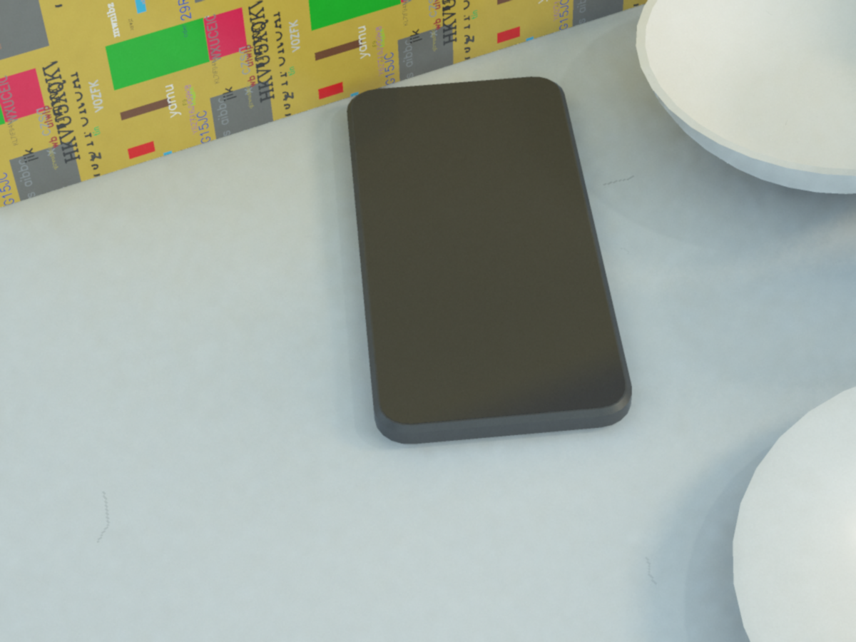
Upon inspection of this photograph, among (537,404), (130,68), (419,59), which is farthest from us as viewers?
(419,59)

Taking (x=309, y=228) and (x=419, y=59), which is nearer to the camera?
(x=309, y=228)

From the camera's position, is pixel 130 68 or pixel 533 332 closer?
pixel 533 332

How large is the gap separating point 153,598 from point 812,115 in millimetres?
276

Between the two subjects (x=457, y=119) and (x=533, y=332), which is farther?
(x=457, y=119)

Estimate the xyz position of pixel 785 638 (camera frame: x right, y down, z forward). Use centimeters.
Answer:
(8.9, 7.9, 42.6)

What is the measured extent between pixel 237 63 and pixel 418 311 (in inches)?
4.49

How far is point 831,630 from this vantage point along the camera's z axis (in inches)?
17.00

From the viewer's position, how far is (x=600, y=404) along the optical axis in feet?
1.599

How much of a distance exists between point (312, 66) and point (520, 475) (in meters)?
0.176

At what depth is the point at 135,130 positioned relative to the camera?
56.6 cm

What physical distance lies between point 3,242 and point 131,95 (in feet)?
0.206

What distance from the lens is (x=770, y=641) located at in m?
0.425

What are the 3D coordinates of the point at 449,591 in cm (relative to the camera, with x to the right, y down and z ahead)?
(0.6, 7.2, 45.5)

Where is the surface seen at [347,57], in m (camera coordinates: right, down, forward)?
(-0.027, -0.090, 0.585)

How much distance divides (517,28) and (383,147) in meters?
0.079

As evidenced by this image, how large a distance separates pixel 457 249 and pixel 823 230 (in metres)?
0.117

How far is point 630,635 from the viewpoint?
444mm

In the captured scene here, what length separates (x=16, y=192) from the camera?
562 millimetres

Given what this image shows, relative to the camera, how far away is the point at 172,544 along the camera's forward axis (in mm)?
468

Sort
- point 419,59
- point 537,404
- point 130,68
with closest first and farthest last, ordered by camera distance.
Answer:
point 537,404 < point 130,68 < point 419,59

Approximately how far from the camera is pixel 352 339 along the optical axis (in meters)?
0.519

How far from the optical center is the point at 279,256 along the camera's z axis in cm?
54.4
